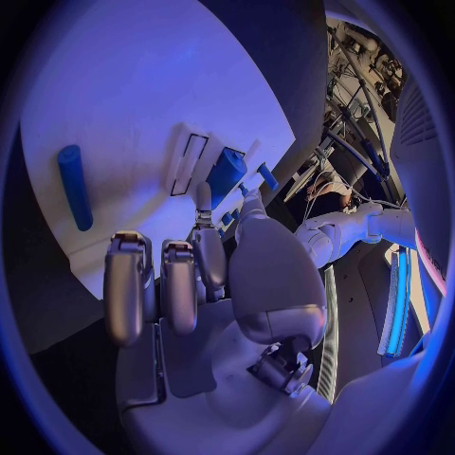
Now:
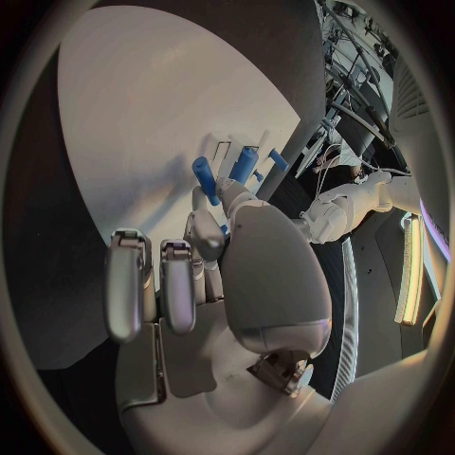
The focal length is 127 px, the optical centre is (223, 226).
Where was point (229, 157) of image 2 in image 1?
[206, 158]
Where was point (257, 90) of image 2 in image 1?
[249, 86]
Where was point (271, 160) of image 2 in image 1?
[260, 177]
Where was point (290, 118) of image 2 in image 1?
[285, 135]
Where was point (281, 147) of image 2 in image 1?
[272, 164]
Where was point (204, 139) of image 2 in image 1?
[175, 129]
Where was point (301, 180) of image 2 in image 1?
[290, 205]
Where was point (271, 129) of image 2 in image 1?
[262, 140]
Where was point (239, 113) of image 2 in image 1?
[224, 107]
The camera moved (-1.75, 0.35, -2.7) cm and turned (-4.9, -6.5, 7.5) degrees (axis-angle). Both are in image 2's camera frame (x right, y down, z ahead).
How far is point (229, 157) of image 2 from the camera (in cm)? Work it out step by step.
Match in image 1: (206, 158)
Lens distortion: too large to triangulate
Estimated depth ≈ 13.6 cm
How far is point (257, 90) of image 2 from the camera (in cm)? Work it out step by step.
Match in image 1: (249, 86)
Lens distortion: too large to triangulate
Estimated depth ≈ 10.6 cm
